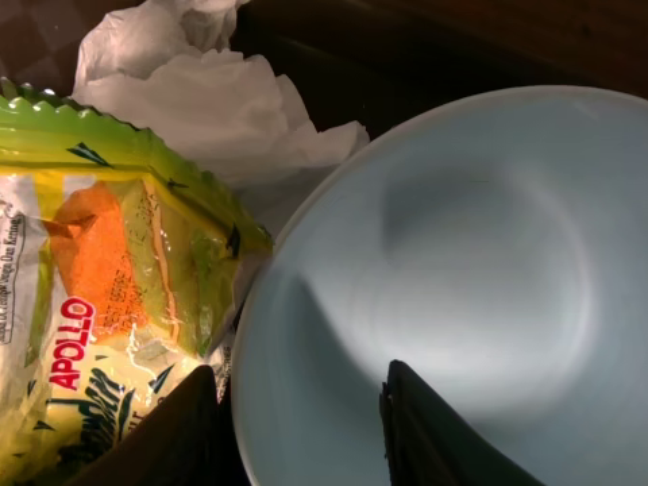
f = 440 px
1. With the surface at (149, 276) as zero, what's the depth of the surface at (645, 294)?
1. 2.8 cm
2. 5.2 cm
1. 2.8 cm
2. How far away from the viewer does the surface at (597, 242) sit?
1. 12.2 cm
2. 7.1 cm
1. 12.2 cm
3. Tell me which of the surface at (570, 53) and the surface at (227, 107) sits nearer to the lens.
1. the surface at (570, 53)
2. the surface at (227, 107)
2. the surface at (227, 107)
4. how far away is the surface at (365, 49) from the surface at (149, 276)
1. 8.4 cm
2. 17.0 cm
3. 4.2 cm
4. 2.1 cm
1. 8.4 cm
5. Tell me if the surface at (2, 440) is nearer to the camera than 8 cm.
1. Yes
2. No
2. No
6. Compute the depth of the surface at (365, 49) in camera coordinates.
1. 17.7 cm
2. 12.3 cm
2. 12.3 cm
